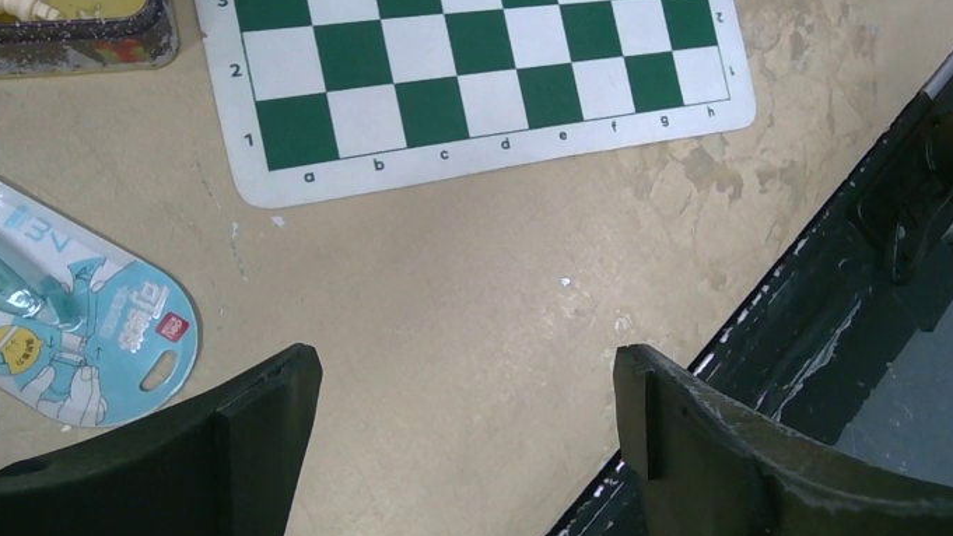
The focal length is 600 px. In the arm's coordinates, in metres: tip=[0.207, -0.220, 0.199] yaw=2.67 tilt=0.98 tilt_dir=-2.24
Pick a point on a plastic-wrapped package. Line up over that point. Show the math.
Plastic-wrapped package: pixel (62, 319)
Spot straight below the gripper: (389, 342)
Offset right in the image ~ -0.152 m
Offset up in the image ~ 0.010 m
Image right, in the arm's axes = (cos(yaw), sin(yaw)) = (cos(2.67), sin(2.67)) = (-0.891, 0.454)
Image up, in the arm's axes = (-sin(yaw), cos(yaw)) = (-0.454, -0.891)
Move = offset right * image right + offset up * image up = -0.152 * (-0.891, 0.454) + 0.010 * (-0.454, -0.891) = (0.131, -0.078) m
New position = tip + move = (0.207, -0.220) + (0.131, -0.078) = (0.338, -0.298) m
Length of the move = sqrt(0.131**2 + (-0.078)**2) = 0.152 m
Lined up before moving (within 0.02 m)? 0.152 >= 0.02, so no
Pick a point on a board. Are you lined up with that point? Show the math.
Board: pixel (441, 46)
Spot straight below the gripper: (389, 342)
Offset right in the image ~ 0.023 m
Offset up in the image ~ 0.169 m
Image right, in the arm's axes = (cos(yaw), sin(yaw)) = (cos(2.67), sin(2.67)) = (-0.891, 0.454)
Image up, in the arm's axes = (-sin(yaw), cos(yaw)) = (-0.454, -0.891)
Move = offset right * image right + offset up * image up = 0.023 * (-0.891, 0.454) + 0.169 * (-0.454, -0.891) = (-0.097, -0.140) m
New position = tip + move = (0.207, -0.220) + (-0.097, -0.140) = (0.110, -0.360) m
Length of the move = sqrt((-0.097)**2 + (-0.140)**2) = 0.170 m
Lined up (within 0.02 m)? 0.170 >= 0.02, so no
